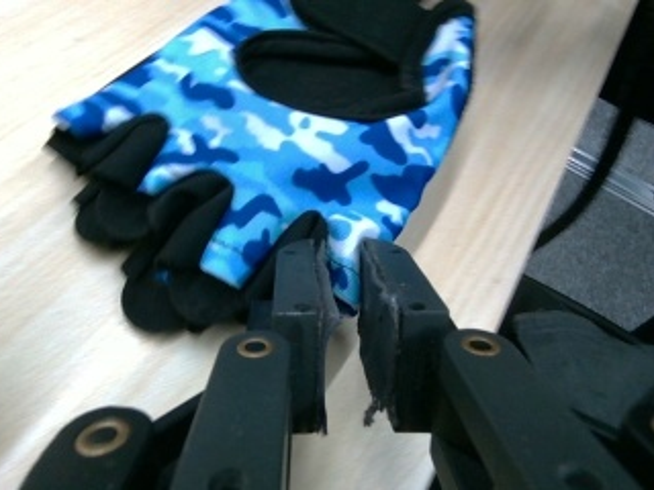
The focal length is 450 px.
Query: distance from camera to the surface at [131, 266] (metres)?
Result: 0.111 meters
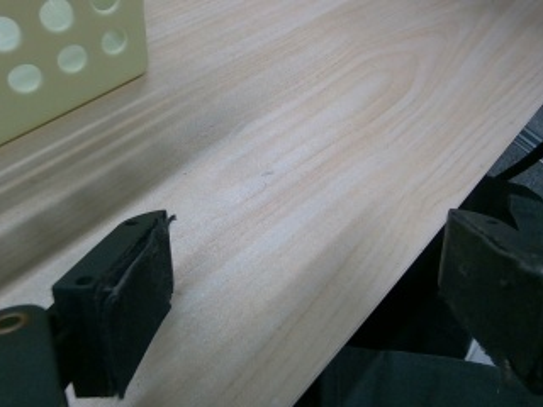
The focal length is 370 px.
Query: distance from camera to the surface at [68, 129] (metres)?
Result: 0.130 meters
